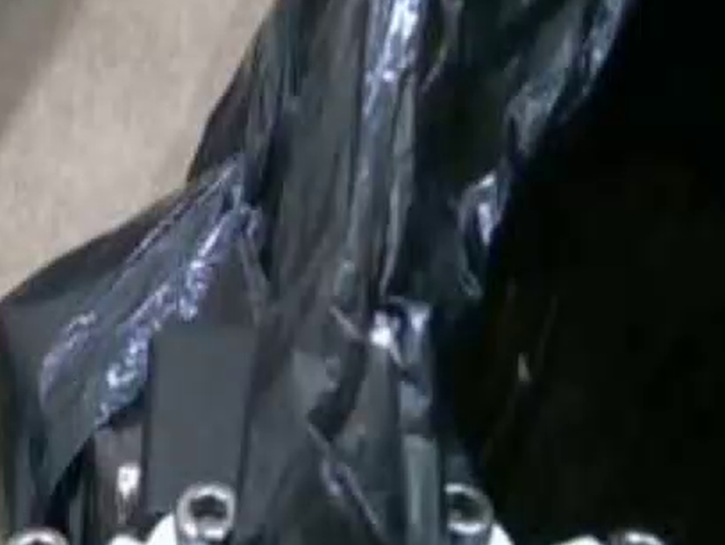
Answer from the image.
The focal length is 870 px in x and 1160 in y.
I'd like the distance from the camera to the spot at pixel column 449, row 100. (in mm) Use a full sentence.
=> The estimated depth of the spot at pixel column 449, row 100 from the camera is 115mm.
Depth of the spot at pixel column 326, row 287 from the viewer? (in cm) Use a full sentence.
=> The distance from the camera to the spot at pixel column 326, row 287 is 10.4cm.
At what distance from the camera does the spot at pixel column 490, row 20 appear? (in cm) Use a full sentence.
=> In camera coordinates, the spot at pixel column 490, row 20 has a depth of 11.9cm.
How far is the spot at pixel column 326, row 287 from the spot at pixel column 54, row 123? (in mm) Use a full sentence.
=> Measured in 3D, the distance from the spot at pixel column 326, row 287 to the spot at pixel column 54, row 123 is 659mm.
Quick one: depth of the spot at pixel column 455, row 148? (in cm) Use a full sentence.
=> The distance between the lens and the spot at pixel column 455, row 148 is 11.5cm.
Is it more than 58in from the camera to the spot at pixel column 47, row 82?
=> no
